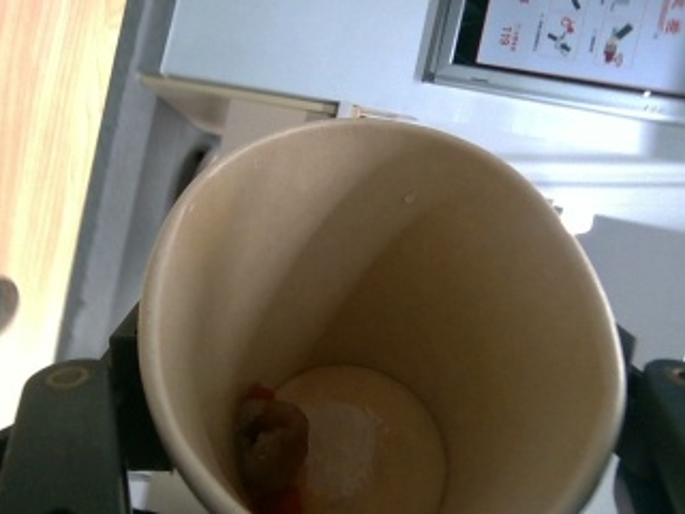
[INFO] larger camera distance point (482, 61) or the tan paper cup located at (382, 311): point (482, 61)
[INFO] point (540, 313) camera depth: 9 centimeters
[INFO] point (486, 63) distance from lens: 141 centimeters
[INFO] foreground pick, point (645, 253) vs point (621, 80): point (621, 80)
